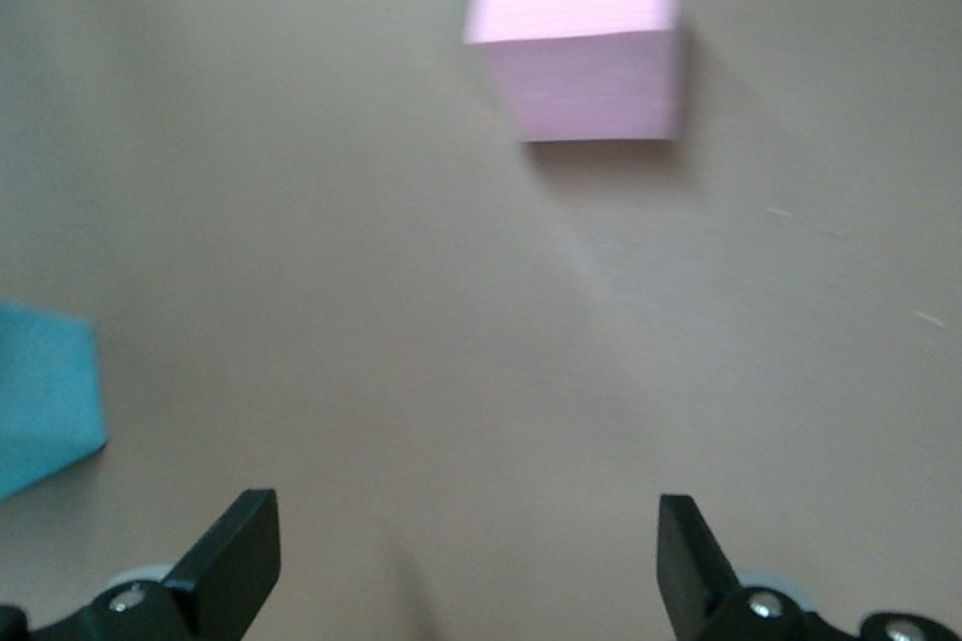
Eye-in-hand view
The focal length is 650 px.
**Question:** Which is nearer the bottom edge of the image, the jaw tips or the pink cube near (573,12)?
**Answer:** The jaw tips are nearer the bottom of the image than the pink cube near (573,12).

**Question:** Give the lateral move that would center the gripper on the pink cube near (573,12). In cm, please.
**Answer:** Estimate: 2.9 cm to the right.

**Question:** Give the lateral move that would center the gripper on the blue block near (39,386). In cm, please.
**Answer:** Estimate: 18.1 cm to the left.

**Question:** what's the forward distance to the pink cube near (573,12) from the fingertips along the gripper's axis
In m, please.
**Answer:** Roughly 0.057 m ahead of the tips.

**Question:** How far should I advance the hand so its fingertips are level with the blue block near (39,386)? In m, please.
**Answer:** I'd say 0.097 m.

